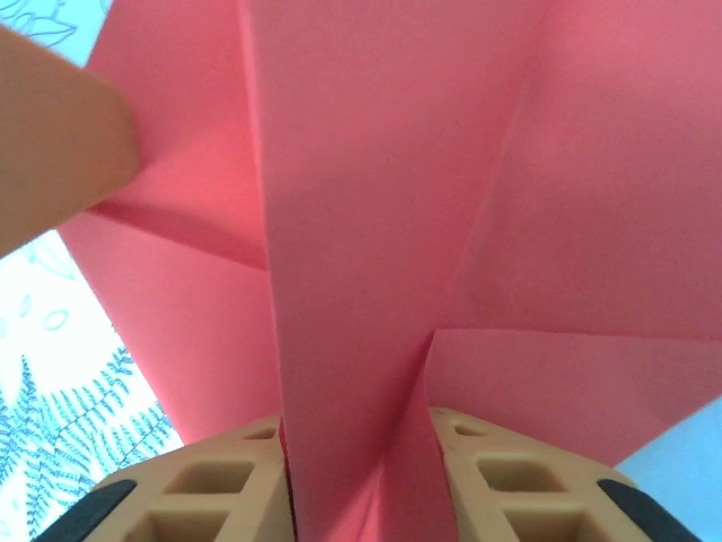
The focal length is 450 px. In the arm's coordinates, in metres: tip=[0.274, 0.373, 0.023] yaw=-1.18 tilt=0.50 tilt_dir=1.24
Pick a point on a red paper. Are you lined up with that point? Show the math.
Red paper: at (480, 166)
Spot straight below the gripper: (364, 432)
Gap right in the picture ≈ 0.022 m
Gap up in the picture ≈ 0.054 m
Picture right, in the arm's axes = (cos(yaw), sin(yaw)) = (cos(-1.18), sin(-1.18)) = (0.381, -0.925)
Picture up, in the arm's axes = (-sin(yaw), cos(yaw)) = (0.925, 0.381)
Move = gap right · picture right + gap up · picture up = 0.022 · (0.381, -0.925) + 0.054 · (0.925, 0.381) = (0.058, 0.000) m
New position = tip + move = (0.274, 0.373) + (0.058, 0.000) = (0.332, 0.373) m
Length of the move = √(0.058² + 0.000²) = 0.058 m
Lined up (within 0.02 m)? 0.058 ≥ 0.02, so no
